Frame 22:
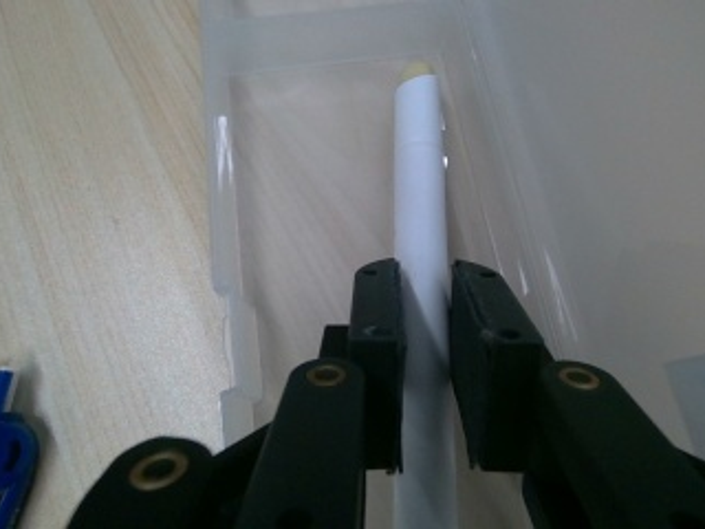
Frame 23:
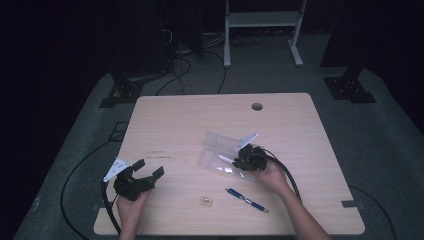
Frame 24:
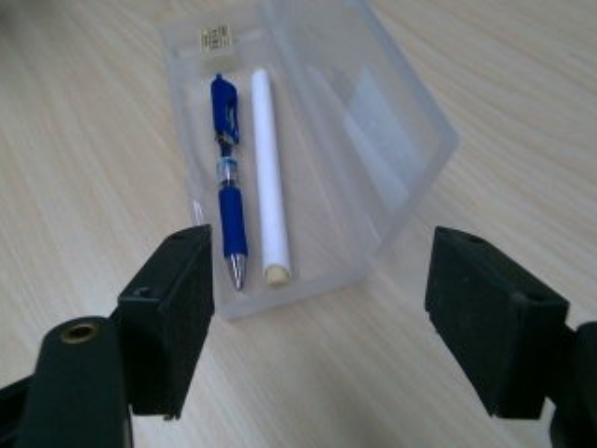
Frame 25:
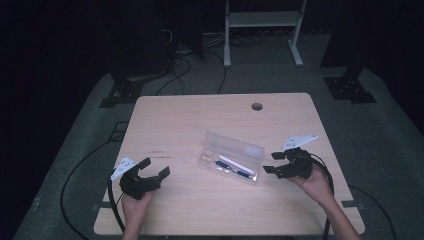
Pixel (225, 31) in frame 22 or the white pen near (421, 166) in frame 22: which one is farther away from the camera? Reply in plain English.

I'd go with pixel (225, 31) in frame 22.

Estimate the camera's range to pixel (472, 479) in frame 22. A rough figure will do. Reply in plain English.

It's 99 mm away.

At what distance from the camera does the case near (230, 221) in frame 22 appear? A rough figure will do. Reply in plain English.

131 mm, roughly.

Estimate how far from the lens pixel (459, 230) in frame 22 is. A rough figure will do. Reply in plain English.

The depth is 129 mm.

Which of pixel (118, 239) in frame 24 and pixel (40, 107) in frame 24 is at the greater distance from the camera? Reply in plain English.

I think pixel (40, 107) in frame 24.

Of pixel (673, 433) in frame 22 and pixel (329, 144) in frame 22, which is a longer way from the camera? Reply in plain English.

I think pixel (329, 144) in frame 22.

